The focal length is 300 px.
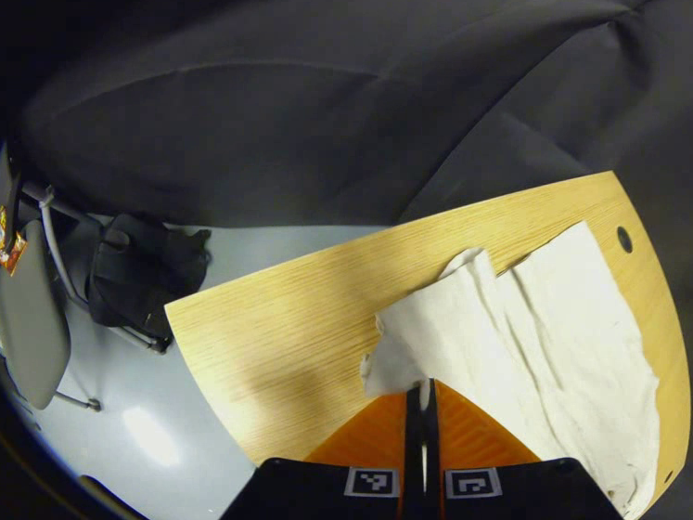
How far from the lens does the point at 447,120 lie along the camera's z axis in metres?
0.496

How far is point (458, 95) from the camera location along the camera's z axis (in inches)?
16.78

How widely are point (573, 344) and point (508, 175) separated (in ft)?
1.603

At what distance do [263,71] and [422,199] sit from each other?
1.732ft

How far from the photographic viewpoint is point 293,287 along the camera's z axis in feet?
0.752

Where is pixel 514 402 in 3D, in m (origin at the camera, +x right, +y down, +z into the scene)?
(0.150, 0.156, 0.217)

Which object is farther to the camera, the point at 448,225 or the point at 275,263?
the point at 275,263

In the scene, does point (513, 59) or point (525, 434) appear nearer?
point (525, 434)

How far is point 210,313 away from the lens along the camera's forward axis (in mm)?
209

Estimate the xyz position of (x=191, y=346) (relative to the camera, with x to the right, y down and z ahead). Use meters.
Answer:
(-0.123, 0.071, 0.197)

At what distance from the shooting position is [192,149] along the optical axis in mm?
536

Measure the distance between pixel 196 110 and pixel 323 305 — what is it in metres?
0.482

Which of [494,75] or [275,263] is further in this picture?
[275,263]

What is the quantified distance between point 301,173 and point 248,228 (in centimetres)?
40.4

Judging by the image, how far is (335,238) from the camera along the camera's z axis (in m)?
1.022

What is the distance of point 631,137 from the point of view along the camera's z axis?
336 millimetres

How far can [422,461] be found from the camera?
73 millimetres
